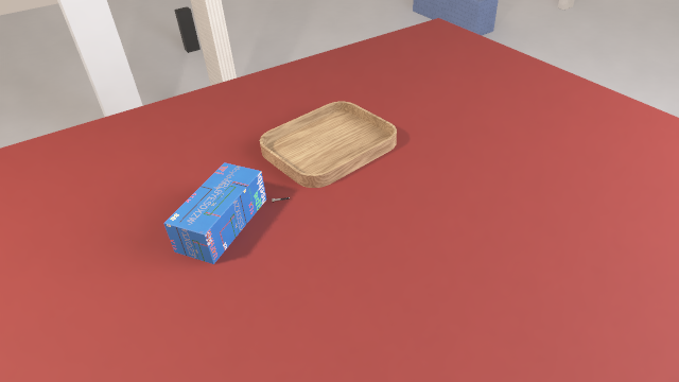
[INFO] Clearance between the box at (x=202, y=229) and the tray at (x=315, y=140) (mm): 50
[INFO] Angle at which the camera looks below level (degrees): 39
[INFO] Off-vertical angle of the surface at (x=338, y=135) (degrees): 90
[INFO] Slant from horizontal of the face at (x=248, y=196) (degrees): 90
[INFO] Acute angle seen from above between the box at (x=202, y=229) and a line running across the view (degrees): 67
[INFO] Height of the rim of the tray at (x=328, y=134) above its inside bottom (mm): 17
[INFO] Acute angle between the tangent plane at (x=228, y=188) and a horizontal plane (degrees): 0
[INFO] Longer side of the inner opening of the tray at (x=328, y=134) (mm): 165
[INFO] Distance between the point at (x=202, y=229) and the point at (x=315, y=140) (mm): 259
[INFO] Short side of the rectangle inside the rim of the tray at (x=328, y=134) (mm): 134
